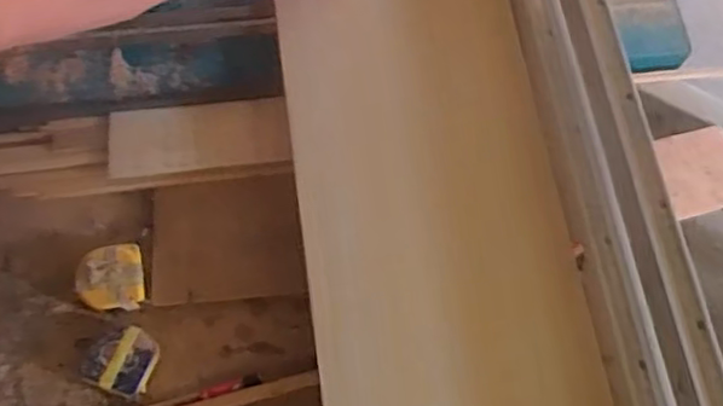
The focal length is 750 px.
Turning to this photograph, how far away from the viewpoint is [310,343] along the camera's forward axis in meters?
0.631

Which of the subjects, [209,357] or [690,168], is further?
[690,168]

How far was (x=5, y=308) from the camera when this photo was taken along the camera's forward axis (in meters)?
0.632

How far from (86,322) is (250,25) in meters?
0.307

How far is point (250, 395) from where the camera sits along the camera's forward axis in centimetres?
60.3

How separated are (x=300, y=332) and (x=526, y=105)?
0.977 ft

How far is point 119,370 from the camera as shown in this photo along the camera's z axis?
60.0 centimetres

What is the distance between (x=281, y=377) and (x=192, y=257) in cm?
13.1

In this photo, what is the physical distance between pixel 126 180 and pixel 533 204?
1.215 ft

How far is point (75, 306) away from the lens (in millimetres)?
637

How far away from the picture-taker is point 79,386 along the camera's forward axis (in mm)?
612

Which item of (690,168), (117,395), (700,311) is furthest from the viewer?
(690,168)

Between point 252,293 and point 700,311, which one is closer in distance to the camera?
point 700,311

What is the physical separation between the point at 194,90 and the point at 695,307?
18.17 inches

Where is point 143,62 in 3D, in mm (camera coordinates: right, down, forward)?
(-203, -131, 698)

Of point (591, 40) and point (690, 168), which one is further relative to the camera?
point (690, 168)

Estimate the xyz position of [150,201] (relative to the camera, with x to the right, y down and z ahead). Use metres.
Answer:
(-0.189, -0.002, 0.672)

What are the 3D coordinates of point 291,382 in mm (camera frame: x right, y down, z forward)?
(-56, 146, 609)

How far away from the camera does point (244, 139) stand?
2.226 feet

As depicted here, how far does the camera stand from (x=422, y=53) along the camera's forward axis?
2.364ft

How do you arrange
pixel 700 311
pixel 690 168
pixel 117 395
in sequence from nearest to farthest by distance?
1. pixel 700 311
2. pixel 117 395
3. pixel 690 168

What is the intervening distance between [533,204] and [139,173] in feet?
1.177

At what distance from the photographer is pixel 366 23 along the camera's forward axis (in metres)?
0.719
